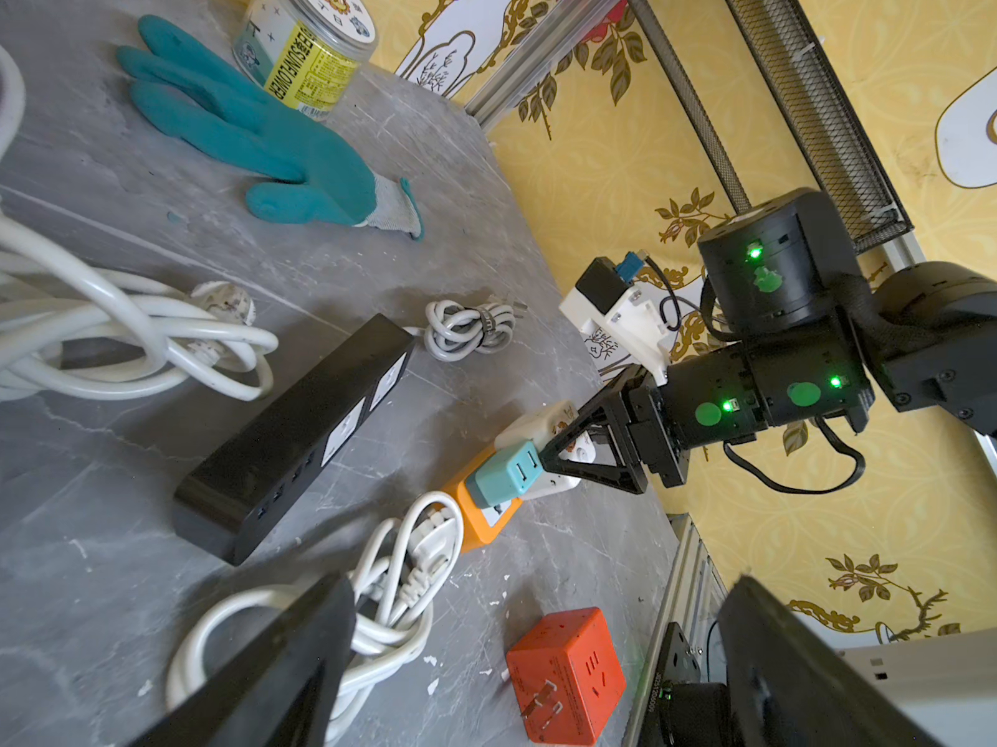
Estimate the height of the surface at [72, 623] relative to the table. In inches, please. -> 0.0
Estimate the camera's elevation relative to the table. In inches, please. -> 10.4
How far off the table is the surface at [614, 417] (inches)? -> 6.3
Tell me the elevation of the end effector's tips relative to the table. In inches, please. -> 7.7
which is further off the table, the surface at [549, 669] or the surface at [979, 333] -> surface at [979, 333]
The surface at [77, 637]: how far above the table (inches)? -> 0.0
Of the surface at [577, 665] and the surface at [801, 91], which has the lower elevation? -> surface at [577, 665]
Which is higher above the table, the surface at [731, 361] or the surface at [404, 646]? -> surface at [731, 361]
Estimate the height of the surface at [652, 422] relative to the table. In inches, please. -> 7.0
